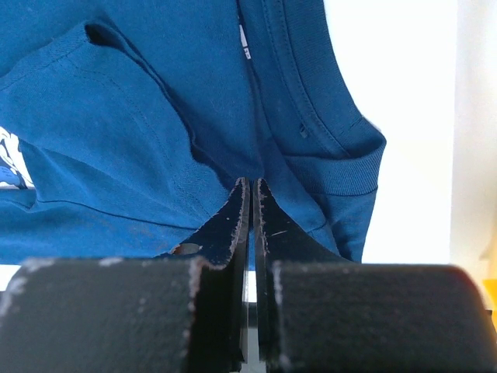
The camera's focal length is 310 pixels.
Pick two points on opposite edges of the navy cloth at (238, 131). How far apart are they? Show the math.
True size ≈ 22.6 cm
Edge pixels: (10, 131), (377, 131)
Size in pixels = 377 - 10 = 367 px
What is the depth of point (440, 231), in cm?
17.5
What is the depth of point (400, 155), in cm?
16.4
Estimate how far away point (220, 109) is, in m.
0.167
